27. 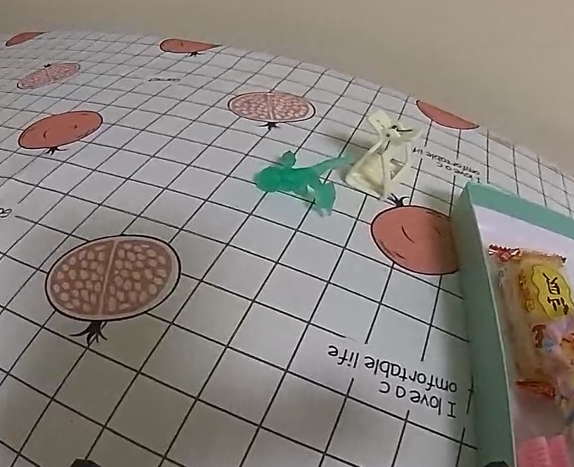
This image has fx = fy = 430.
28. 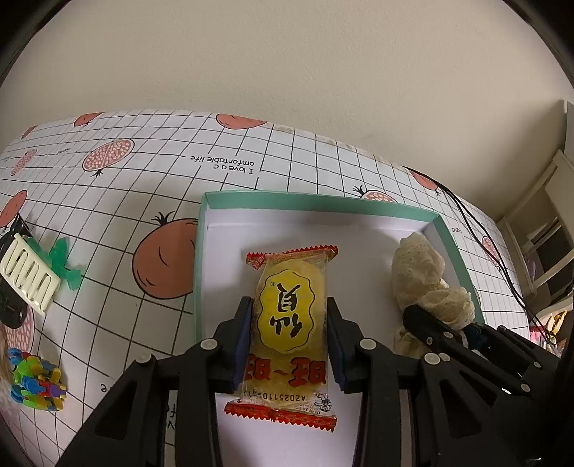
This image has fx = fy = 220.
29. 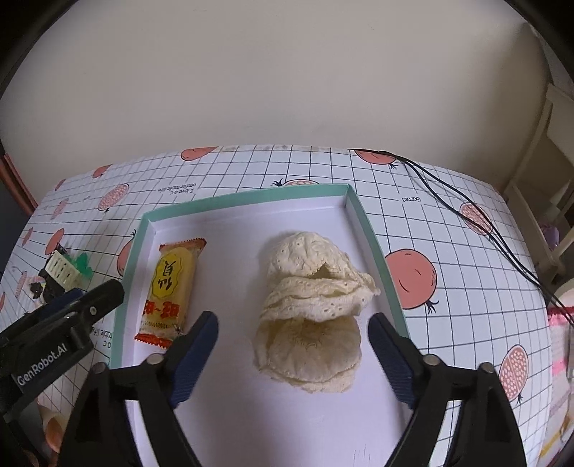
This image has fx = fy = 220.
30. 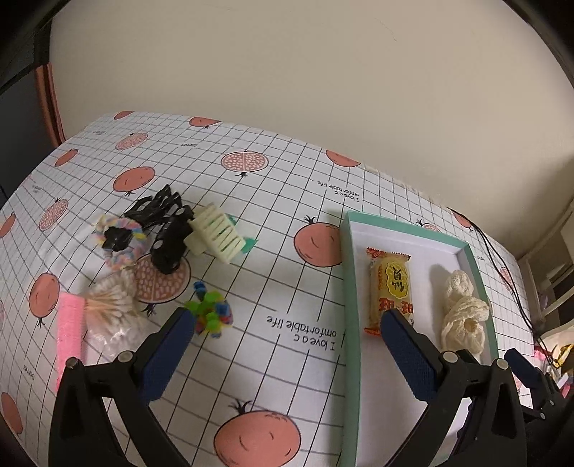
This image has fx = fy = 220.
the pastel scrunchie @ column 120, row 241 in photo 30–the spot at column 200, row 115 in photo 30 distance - 38.0 cm
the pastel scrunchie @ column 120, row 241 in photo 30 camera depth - 18.2 cm
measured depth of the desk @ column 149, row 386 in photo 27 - 16.7 cm
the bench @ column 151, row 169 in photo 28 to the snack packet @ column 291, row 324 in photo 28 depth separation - 7.7 cm
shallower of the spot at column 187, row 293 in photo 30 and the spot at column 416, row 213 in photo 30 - the spot at column 187, row 293 in photo 30
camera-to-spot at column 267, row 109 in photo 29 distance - 31.4 cm
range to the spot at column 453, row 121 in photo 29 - 25.5 cm
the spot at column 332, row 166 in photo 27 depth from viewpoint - 26.3 cm
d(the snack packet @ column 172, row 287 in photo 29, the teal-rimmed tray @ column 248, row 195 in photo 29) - 11.4 cm
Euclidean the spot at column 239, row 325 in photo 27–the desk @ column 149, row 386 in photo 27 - 5.1 cm
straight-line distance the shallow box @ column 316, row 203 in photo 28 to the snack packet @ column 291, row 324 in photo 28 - 9.5 cm
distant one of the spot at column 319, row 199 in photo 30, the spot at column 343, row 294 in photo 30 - the spot at column 319, row 199 in photo 30
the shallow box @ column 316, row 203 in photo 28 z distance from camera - 16.1 cm
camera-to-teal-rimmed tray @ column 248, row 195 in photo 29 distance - 21.3 cm
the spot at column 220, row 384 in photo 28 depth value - 6.3 cm
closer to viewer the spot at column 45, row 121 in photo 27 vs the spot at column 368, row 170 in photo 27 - the spot at column 368, row 170 in photo 27
